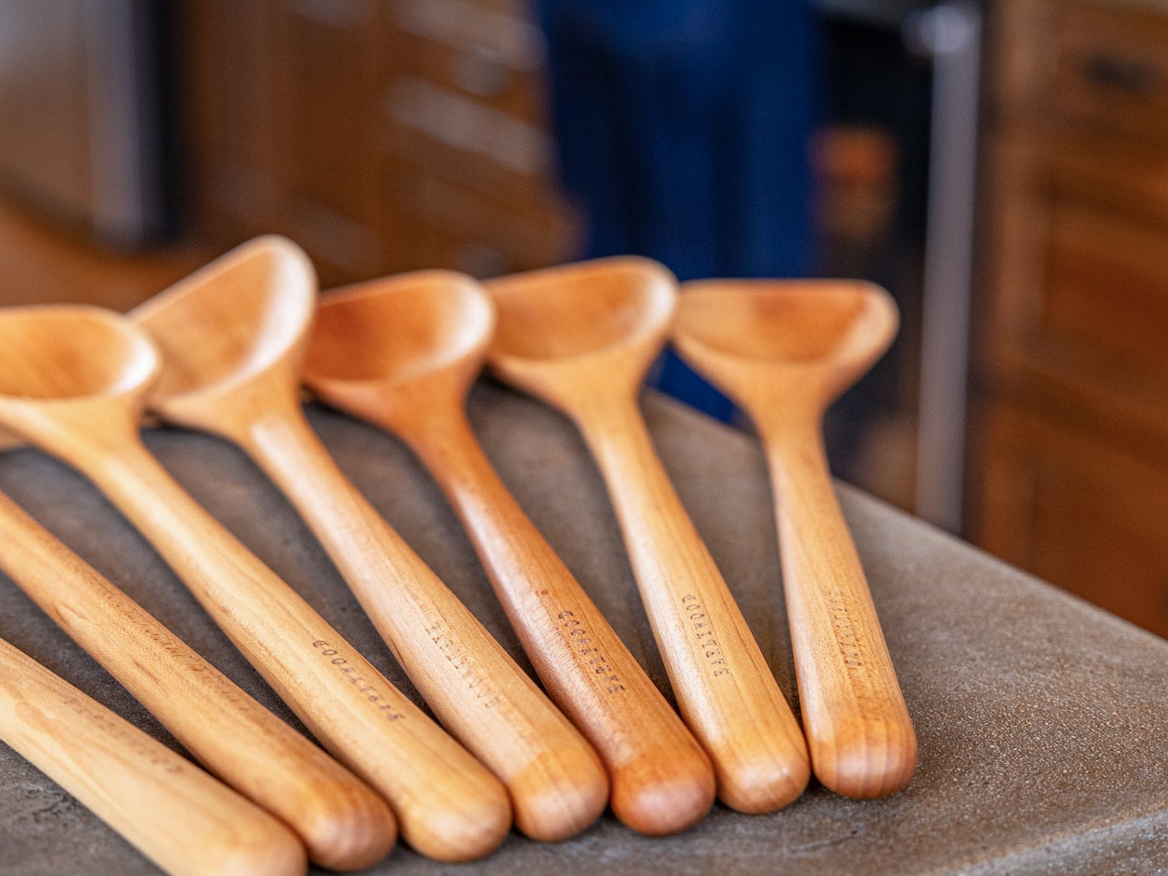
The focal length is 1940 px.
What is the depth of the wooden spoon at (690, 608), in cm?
62.5
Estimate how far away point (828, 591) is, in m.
0.64
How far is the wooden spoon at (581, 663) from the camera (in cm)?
61.7
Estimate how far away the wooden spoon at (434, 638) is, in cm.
60.6
